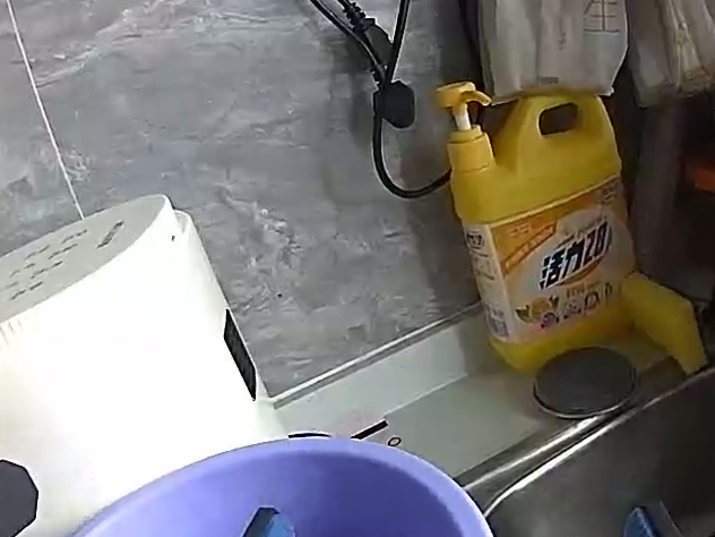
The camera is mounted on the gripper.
If this photo were rotated 180 degrees, which would then sit nearer the bottom edge, the cream air fryer at pixel (88, 358) or the yellow detergent bottle at pixel (541, 199)? The yellow detergent bottle.
Would shifting the cream air fryer at pixel (88, 358) to the right, in the camera's view, reduce its clearance from the yellow detergent bottle at pixel (541, 199)? Yes.
To check whether a tray fits between them, you run a ruler from the yellow detergent bottle at pixel (541, 199) toward the cream air fryer at pixel (88, 358). Which way in the picture does it point, left or right? Left.
First claim: the yellow detergent bottle at pixel (541, 199) is not nearer the camera than the cream air fryer at pixel (88, 358). Second claim: the cream air fryer at pixel (88, 358) is not nearer the camera than the yellow detergent bottle at pixel (541, 199). Which is accurate, the second claim or the first claim? The first claim.
